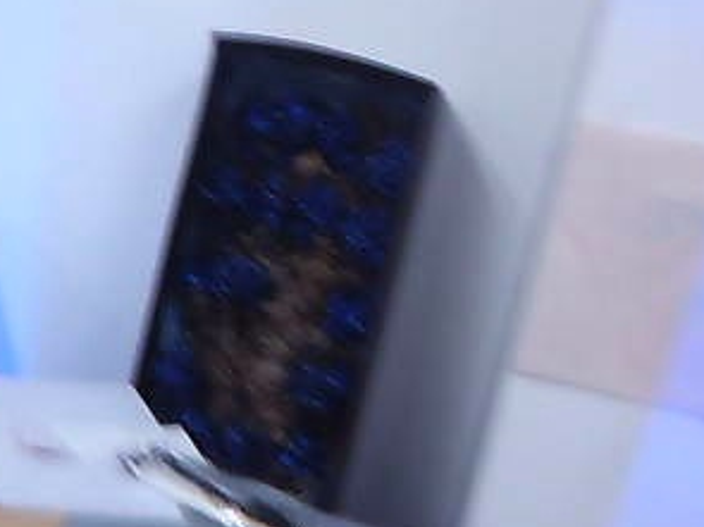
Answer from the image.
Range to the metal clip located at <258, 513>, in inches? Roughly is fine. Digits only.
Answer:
31
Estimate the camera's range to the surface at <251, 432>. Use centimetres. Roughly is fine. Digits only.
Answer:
100
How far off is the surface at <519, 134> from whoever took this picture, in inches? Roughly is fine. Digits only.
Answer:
42
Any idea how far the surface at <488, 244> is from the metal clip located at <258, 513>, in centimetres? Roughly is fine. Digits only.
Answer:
41
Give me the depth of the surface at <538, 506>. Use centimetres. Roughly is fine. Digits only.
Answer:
94
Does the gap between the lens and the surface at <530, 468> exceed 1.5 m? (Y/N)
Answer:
N
